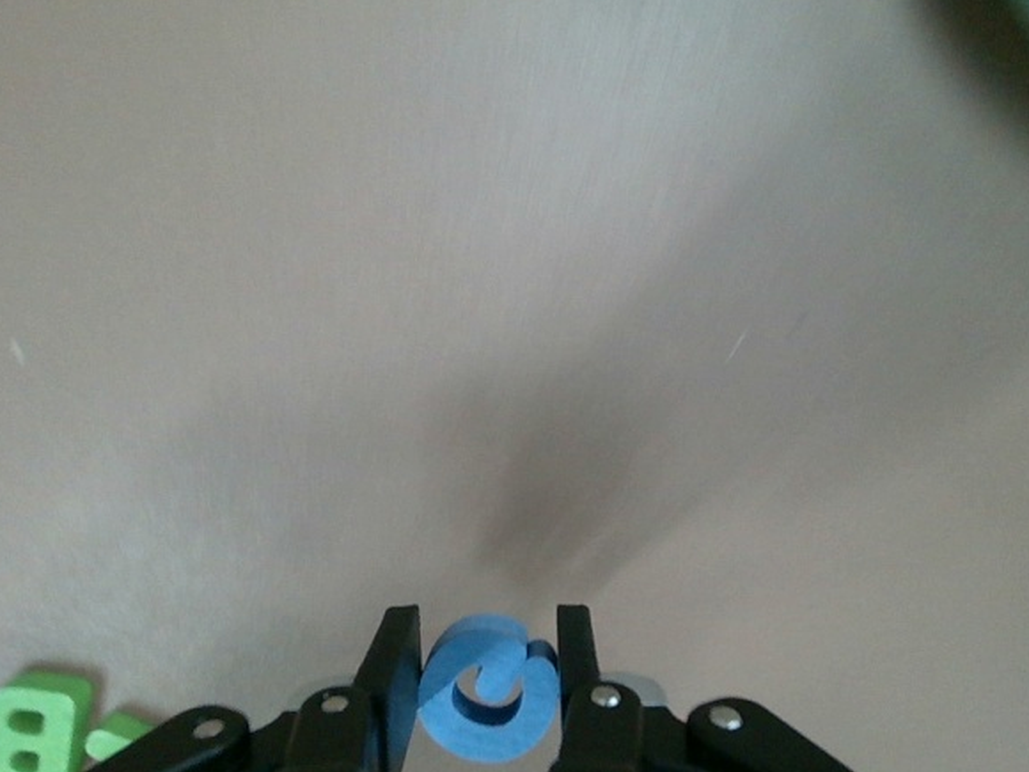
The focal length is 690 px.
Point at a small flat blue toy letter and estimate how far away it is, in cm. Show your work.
Position in the image: (485, 691)
Edges: (457, 754), (522, 626)
Size in the image = sqrt((522 - 457)^2 + (754 - 626)^2) = 144 px
Physical size: about 3.1 cm
Distance from the camera = focal length * physical size / size in the image = 690 * 3.1 / 144 = 14.9 cm
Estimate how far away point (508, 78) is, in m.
0.181
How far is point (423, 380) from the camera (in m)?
0.190
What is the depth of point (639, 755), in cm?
10.0
